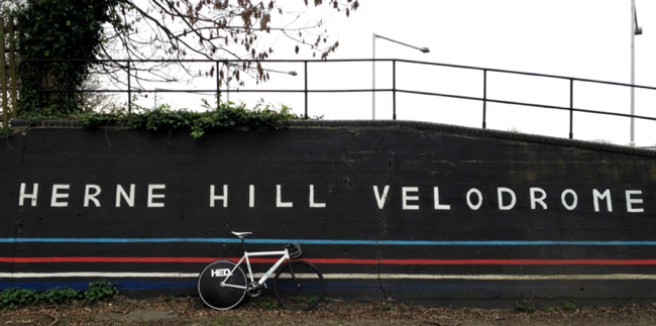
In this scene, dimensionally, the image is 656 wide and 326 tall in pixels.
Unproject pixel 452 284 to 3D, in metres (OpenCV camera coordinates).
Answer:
(2.04, 1.99, 7.16)

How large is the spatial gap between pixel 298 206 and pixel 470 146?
312 centimetres

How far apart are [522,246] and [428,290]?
68.0 inches

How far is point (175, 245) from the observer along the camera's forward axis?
7.26m

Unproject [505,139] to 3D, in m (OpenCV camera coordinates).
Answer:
(3.05, -0.40, 7.52)

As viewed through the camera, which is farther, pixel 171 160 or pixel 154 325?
pixel 171 160

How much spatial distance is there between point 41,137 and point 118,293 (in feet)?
9.88

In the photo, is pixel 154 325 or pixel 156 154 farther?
pixel 156 154

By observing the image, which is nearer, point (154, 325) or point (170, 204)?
point (154, 325)

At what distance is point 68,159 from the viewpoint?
7473 mm

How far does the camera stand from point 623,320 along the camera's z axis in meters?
6.69

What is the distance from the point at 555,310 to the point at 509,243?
4.08 feet

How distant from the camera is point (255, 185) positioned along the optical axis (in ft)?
24.5

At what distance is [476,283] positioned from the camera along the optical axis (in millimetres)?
7168

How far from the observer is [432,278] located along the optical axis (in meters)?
7.18

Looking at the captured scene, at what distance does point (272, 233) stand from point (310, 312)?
1.41 m

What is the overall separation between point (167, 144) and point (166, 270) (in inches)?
83.5

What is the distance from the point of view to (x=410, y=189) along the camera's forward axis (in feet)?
24.4

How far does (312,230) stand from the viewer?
7.33 metres

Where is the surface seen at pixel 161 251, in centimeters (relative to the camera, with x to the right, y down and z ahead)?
(-276, 147, 725)

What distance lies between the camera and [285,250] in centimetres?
683
